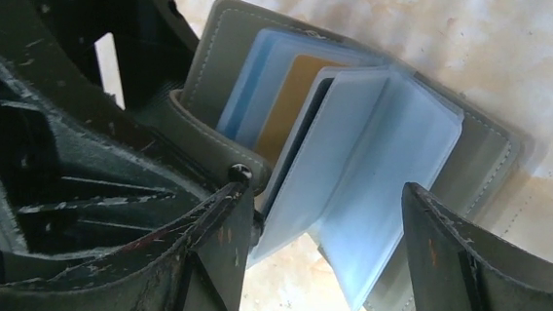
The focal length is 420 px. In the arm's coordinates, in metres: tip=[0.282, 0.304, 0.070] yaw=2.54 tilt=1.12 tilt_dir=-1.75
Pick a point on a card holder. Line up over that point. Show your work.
Card holder: pixel (485, 150)
Spot straight below the gripper: (390, 188)
Offset right in the picture ≈ 0.038 m
Offset up in the picture ≈ 0.015 m
Picture right, in the arm's axes = (cos(yaw), sin(yaw)) = (cos(2.54), sin(2.54)) = (-0.824, 0.566)
Picture up, in the arm's axes = (-sin(yaw), cos(yaw)) = (-0.566, -0.824)
Move = offset right × picture right + offset up × picture up = 0.038 × (-0.824, 0.566) + 0.015 × (-0.566, -0.824) = (-0.040, 0.009) m
Goal = tip + move = (0.282, 0.304) + (-0.040, 0.009) = (0.242, 0.313) m
Length of the move = √((-0.040)² + 0.009²) = 0.041 m
Lined up before moving (within 0.02 m)? 0.041 ≥ 0.02, so no
